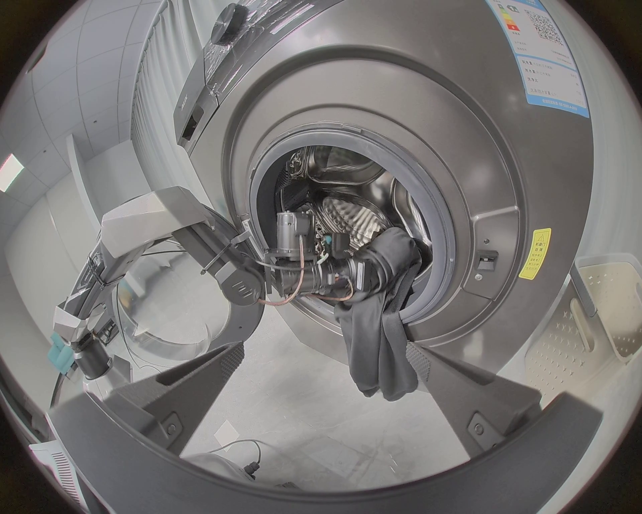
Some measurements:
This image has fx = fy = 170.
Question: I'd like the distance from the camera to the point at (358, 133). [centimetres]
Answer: 13.0cm or so.

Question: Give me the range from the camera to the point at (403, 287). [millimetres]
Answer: Maybe 284mm.

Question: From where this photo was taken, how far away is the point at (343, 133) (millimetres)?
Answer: 137mm from the camera.

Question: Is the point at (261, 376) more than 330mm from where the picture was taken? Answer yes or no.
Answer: yes

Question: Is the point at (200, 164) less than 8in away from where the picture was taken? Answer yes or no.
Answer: no

